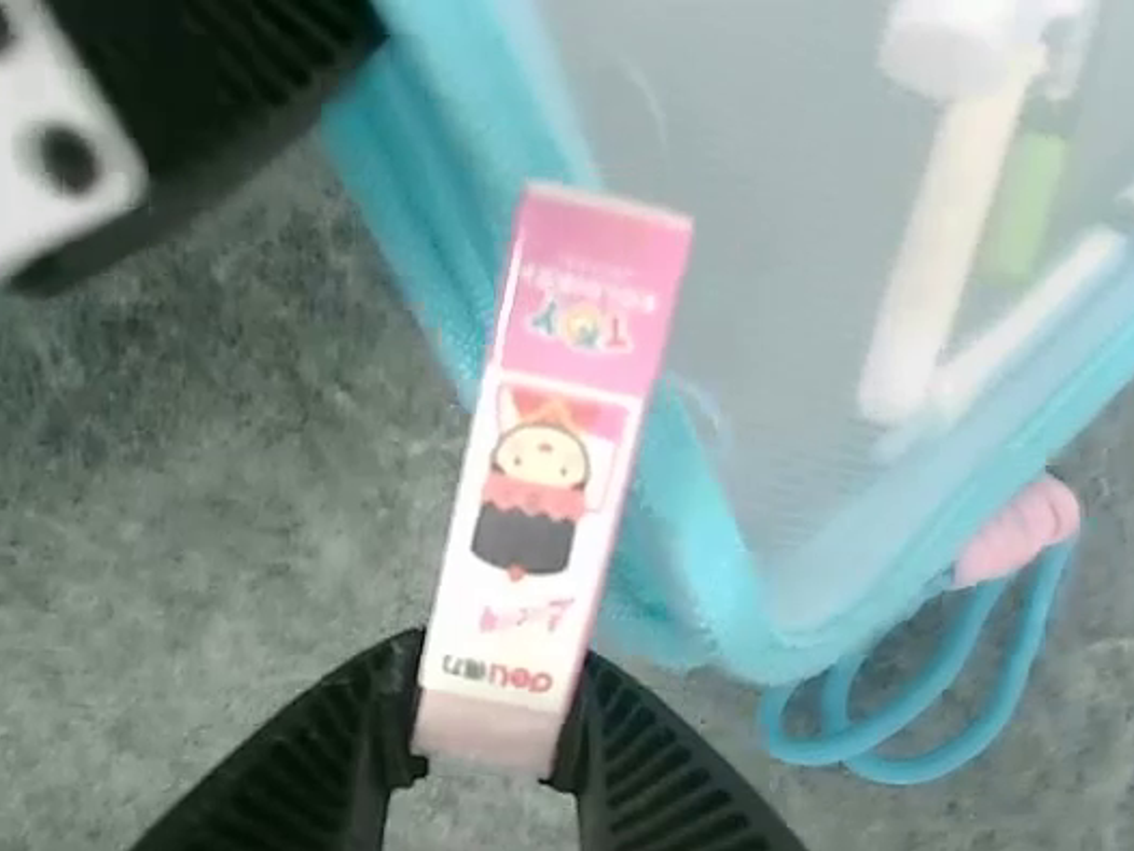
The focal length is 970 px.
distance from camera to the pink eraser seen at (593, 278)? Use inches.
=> about 4 inches
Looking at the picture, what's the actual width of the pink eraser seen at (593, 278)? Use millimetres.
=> about 19 millimetres
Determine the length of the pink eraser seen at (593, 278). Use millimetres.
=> about 69 millimetres
